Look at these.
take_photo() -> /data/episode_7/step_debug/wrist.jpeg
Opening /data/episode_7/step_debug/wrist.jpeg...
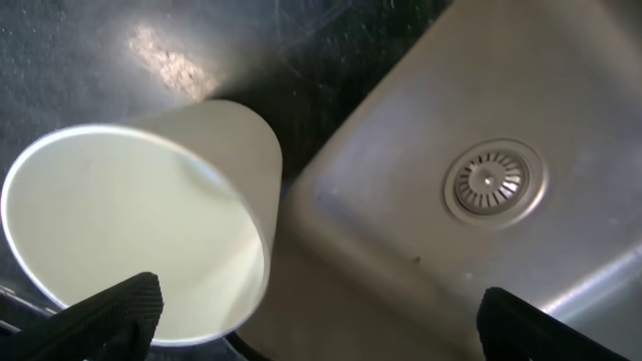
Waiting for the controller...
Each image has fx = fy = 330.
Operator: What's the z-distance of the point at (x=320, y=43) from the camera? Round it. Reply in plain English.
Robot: It's roughly 15 centimeters from the lens.
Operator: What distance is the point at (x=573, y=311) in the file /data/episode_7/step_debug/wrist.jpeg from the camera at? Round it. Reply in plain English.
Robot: Roughly 21 centimeters from the viewpoint.
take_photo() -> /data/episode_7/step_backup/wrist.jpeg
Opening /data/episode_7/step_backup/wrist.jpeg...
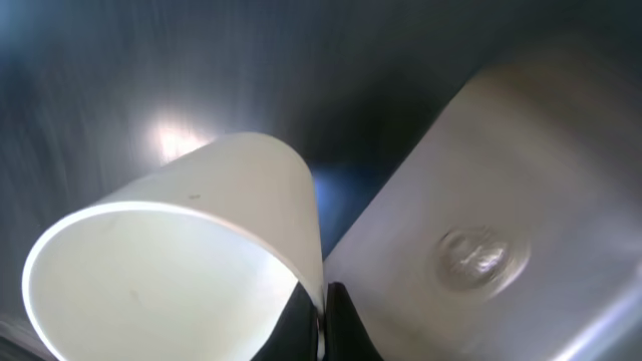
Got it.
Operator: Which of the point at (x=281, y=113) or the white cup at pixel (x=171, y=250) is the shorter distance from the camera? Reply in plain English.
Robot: The white cup at pixel (x=171, y=250) is in front.
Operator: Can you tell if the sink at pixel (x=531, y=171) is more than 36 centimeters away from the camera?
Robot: no
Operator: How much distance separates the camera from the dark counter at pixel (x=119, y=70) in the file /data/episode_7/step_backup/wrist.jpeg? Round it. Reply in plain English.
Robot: Around 23 centimeters.
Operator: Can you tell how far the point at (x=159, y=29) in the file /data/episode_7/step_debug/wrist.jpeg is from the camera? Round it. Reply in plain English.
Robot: It's about 15 centimeters away.
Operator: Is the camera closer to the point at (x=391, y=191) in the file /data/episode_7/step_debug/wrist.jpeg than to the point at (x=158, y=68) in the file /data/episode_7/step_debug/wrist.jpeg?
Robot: no
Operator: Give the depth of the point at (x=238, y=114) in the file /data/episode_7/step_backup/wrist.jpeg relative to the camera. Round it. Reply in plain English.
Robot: I'd estimate 24 centimeters.
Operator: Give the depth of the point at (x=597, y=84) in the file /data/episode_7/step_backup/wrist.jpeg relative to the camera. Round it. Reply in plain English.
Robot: 23 centimeters, roughly.
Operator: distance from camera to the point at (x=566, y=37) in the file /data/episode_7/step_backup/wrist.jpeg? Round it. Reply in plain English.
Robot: The camera is 22 centimeters from the point at (x=566, y=37) in the file /data/episode_7/step_backup/wrist.jpeg.
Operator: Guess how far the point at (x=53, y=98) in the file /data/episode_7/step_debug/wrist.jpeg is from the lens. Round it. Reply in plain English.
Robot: Roughly 17 centimeters.
